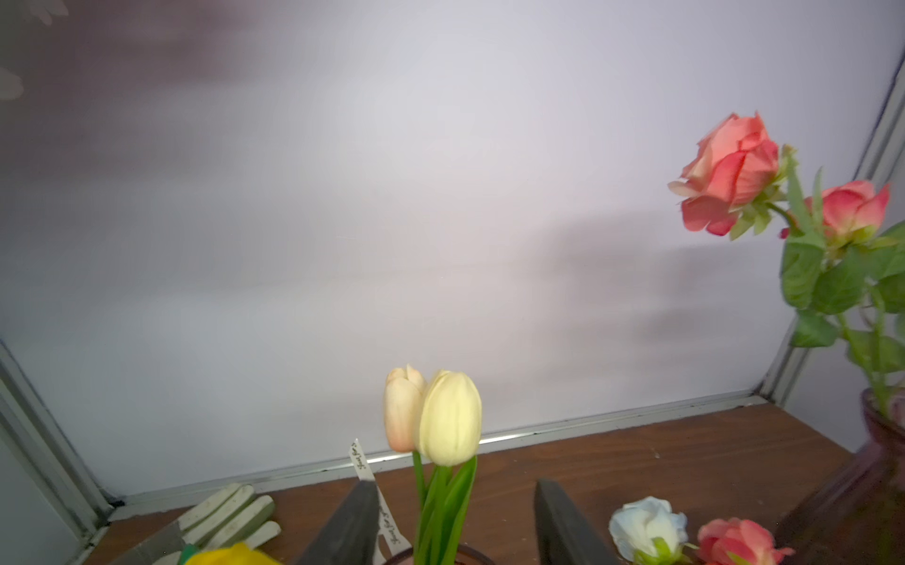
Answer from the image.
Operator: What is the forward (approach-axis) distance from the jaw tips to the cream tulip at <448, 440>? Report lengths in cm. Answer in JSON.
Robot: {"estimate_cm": 5.0}
